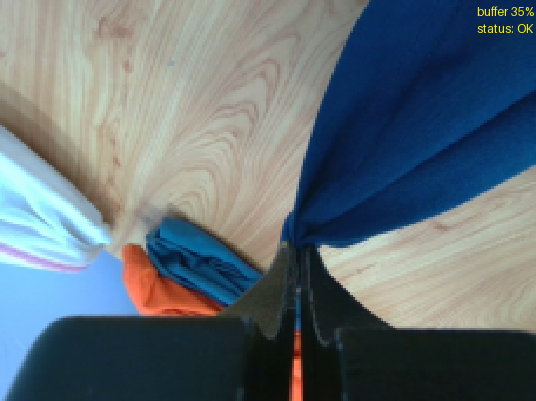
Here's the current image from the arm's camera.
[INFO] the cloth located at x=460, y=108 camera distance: 13 centimeters
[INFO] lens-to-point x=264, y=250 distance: 29 centimeters
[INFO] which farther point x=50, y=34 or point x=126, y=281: Point x=126, y=281
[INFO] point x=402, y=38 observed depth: 14 centimeters
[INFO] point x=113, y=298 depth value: 47 centimeters
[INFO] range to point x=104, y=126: 27 centimeters
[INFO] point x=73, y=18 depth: 21 centimeters
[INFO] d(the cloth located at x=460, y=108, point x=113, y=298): 46 centimeters
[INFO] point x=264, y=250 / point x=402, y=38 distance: 19 centimeters
